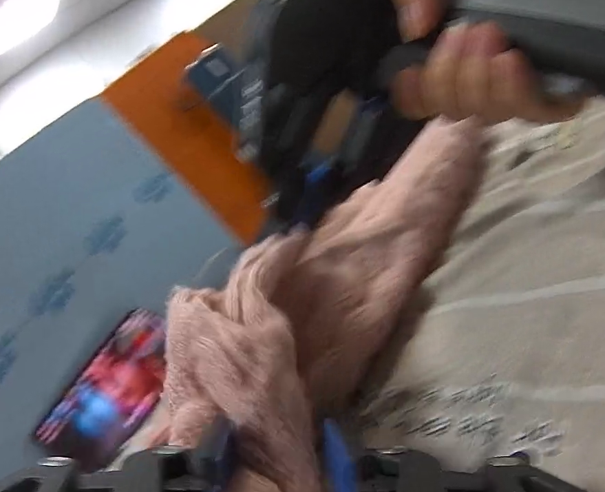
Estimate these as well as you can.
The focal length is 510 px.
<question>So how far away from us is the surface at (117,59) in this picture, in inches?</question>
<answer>around 163.7 in</answer>
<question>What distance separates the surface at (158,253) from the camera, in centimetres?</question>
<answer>around 50.5 cm</answer>
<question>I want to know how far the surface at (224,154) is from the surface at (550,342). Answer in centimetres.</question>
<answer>around 52.7 cm</answer>
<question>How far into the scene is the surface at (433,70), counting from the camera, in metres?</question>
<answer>around 0.180 m</answer>
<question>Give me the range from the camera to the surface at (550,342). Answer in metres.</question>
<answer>around 0.144 m</answer>
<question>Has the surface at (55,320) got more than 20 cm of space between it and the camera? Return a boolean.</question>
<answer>true</answer>
